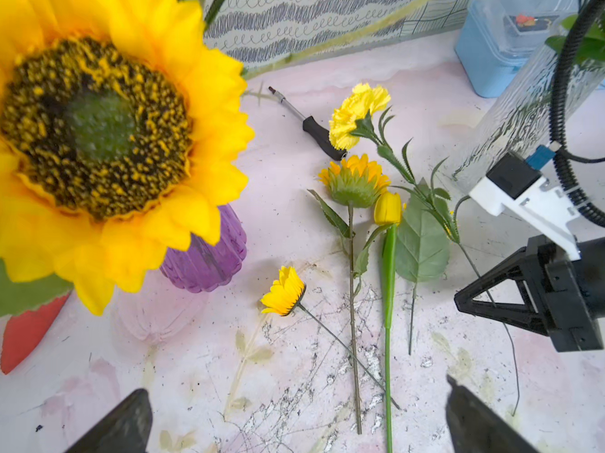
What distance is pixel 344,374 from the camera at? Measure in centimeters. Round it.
Roughly 34 centimeters.
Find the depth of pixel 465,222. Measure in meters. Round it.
0.42 meters or so.
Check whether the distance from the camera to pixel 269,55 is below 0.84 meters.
yes
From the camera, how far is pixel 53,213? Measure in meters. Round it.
0.09 meters or so.
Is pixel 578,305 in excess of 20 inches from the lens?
no
